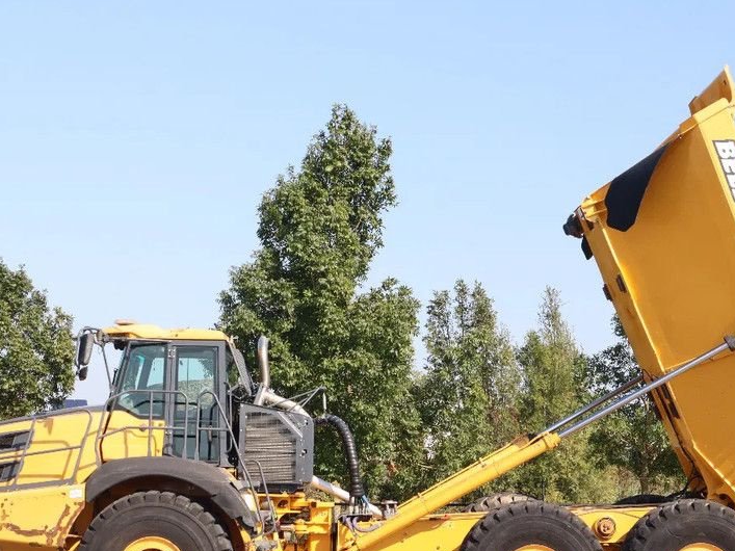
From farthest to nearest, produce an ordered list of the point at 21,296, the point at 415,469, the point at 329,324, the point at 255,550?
the point at 21,296 > the point at 415,469 > the point at 329,324 > the point at 255,550

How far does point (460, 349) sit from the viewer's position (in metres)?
26.8

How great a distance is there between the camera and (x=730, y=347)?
1121cm

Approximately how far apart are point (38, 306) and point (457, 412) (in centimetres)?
1272

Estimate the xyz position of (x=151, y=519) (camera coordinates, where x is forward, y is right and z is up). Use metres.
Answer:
(11.00, -2.09, -2.36)

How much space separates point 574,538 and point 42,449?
540cm

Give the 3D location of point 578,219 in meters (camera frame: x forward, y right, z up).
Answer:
(11.79, 2.20, 0.58)

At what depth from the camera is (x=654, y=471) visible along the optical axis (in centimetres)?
2527

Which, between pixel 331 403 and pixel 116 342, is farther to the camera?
pixel 331 403

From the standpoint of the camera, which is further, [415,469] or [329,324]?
[415,469]

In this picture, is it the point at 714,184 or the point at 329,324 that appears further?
the point at 329,324

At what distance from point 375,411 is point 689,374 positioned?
27.0ft

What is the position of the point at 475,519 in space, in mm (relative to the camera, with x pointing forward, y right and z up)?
(11559, 1107, -2497)

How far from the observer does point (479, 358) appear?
2795cm

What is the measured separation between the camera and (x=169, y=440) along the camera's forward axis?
1150cm

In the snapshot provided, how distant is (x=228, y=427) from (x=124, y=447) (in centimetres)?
105

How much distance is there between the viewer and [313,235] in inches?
749

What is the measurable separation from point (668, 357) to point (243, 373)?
450cm

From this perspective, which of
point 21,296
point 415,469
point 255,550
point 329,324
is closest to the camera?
point 255,550

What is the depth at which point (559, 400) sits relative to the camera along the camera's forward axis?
35403 millimetres

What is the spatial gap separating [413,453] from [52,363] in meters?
12.0

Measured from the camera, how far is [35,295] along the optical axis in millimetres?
31240

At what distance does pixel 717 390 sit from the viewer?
11.5 metres
